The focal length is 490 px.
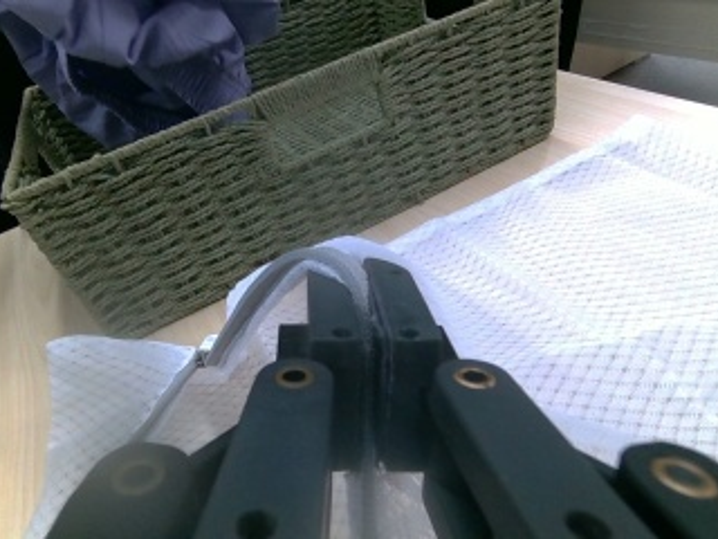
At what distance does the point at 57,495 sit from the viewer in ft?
0.775

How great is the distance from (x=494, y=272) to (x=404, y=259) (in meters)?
0.056

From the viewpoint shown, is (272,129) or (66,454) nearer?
(66,454)

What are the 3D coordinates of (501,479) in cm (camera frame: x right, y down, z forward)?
(1.5, 2.2, 5.3)

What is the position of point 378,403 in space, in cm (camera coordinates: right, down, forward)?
(0.3, 2.3, 8.3)

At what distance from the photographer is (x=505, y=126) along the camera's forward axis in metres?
0.380

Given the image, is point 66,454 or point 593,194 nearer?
point 66,454

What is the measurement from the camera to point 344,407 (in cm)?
8.2

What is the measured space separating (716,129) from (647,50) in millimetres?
1209

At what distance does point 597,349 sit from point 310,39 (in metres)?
0.433

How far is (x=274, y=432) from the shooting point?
59mm

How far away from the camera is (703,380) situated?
0.229 m

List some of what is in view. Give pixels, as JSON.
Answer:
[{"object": "grey zip band", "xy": [256, 293]}]

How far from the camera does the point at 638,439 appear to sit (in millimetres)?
214

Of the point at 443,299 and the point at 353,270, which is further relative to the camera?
the point at 443,299

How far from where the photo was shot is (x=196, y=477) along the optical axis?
0.177 ft

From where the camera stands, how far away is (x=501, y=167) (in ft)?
1.287

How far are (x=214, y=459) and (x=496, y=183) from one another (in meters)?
0.350
